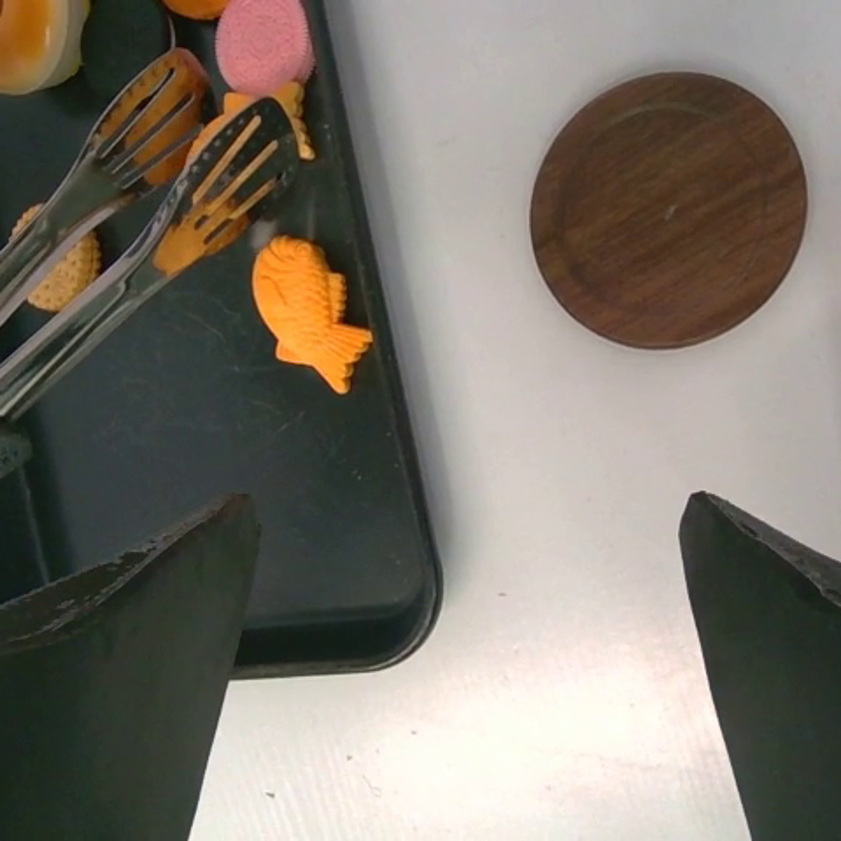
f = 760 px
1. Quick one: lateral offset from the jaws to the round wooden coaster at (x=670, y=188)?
right: 64 millimetres
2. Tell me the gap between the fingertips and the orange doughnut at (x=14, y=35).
301 millimetres
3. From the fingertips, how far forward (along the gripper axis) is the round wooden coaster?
131 millimetres
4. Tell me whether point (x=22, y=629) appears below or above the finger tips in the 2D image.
below
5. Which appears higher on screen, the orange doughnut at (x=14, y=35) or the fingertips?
the orange doughnut at (x=14, y=35)
